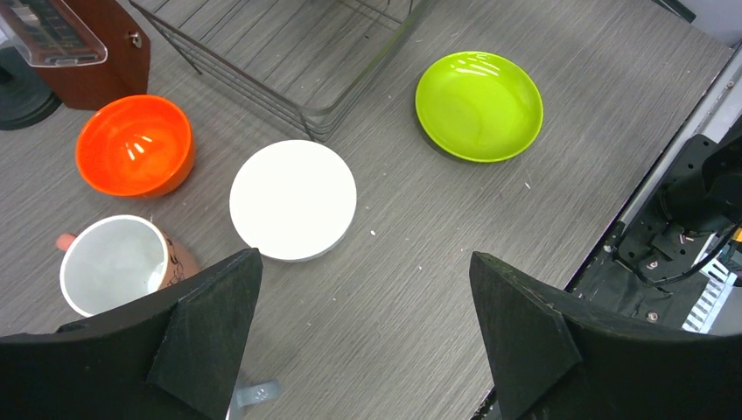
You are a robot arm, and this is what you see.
Prompt: The mug would linger in the frame longest under a pan in which direction, right or left?
Response: left

Prompt: Should a planner that only sees the left half of the picture be able to grasp the mug?
Response: yes

